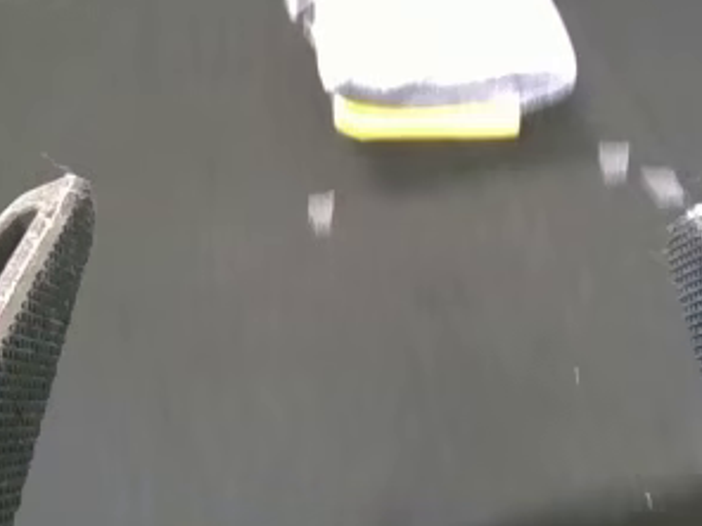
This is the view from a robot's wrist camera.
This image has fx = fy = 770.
Please report how much more distance separates the camera from the surface at (231, 22) than from the folded grey terry towel at pixel (425, 13). Use meters. 0.119
